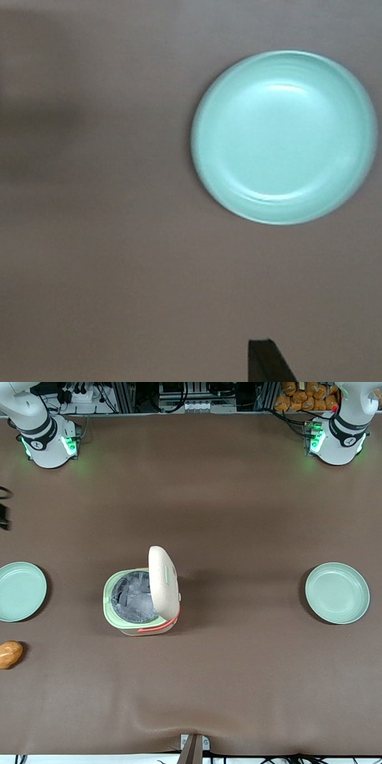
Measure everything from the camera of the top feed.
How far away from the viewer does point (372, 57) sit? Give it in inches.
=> 22.5
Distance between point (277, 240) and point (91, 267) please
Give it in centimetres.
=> 23.4
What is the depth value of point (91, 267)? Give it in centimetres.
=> 62.4
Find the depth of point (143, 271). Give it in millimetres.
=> 629
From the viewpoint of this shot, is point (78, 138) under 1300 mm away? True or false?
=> true
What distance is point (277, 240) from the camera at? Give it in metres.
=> 0.627
